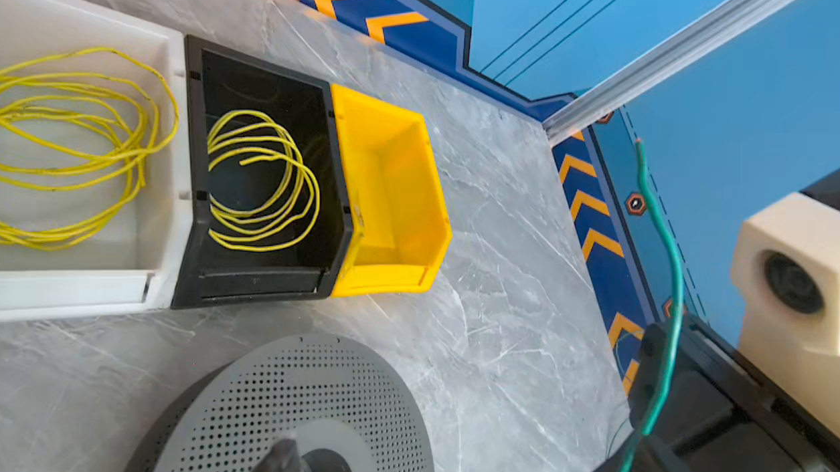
**From end to end, how long is the black bin at pixel column 233, row 82? (in inches)**
7.2

**How far is it from the yellow bin at pixel column 399, row 246 over to the black bin at pixel column 233, row 82? (in inches)**
8.8

**which is deeper the black bin at pixel column 233, row 82 or the yellow bin at pixel column 399, row 246**
yellow bin

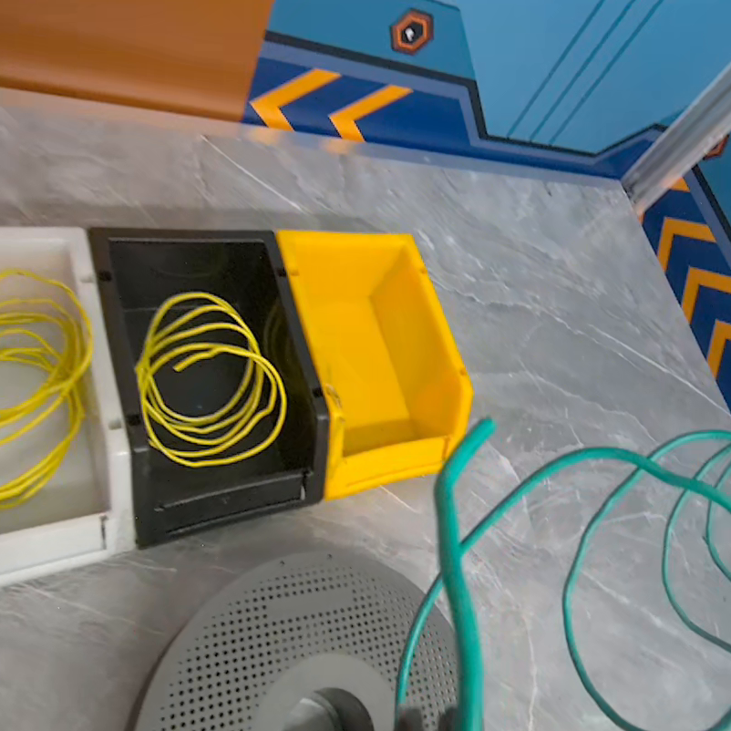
**From end to end, how long is the black plastic bin at pixel column 149, row 265? (in inches)**
7.1

**How far is it from the grey spool at pixel column 283, row 661 over to the black plastic bin at pixel column 149, row 265? (in inches)**
10.0

**which is deeper the black plastic bin at pixel column 149, row 265 or the grey spool at pixel column 283, row 661**
black plastic bin

